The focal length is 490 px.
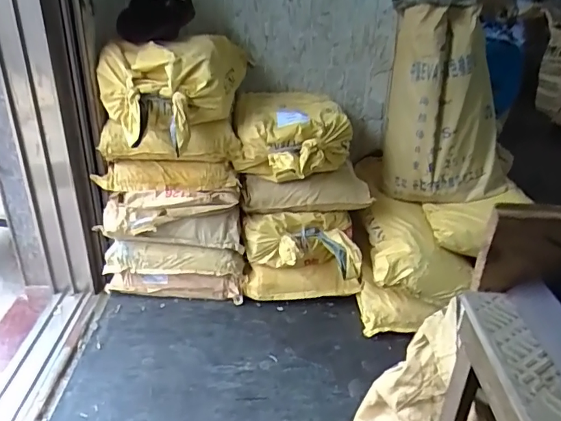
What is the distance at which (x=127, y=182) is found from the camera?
5.350 ft

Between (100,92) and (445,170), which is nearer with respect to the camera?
(100,92)

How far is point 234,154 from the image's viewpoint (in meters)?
1.56

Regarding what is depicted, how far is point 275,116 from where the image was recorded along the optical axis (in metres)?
1.53

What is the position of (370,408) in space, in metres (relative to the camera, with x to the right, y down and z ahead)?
(0.165, 0.362, 0.891)

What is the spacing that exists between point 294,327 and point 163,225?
1.860 feet

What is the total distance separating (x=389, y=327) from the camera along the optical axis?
1608mm

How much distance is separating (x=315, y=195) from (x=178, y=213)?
45.7cm

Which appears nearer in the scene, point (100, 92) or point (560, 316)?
point (560, 316)

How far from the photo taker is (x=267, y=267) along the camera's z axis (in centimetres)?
172.4

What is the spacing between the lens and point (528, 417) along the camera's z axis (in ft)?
1.25

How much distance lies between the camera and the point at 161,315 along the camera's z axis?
5.656 feet

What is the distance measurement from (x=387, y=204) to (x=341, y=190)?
23.0 cm

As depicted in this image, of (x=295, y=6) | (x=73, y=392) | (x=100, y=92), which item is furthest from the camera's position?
(x=295, y=6)

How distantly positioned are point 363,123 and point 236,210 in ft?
2.35

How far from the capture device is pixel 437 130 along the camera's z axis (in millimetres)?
1665

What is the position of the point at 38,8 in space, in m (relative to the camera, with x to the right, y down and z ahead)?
(-0.726, -0.605, 1.460)

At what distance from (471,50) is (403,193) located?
530 millimetres

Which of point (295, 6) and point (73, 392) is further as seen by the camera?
point (295, 6)

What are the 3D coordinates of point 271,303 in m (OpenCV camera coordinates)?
(-0.032, 0.338, 1.767)

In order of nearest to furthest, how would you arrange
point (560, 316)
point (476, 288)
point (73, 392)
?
point (560, 316)
point (476, 288)
point (73, 392)

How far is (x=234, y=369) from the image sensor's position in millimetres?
1496

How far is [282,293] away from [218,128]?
63.5 centimetres
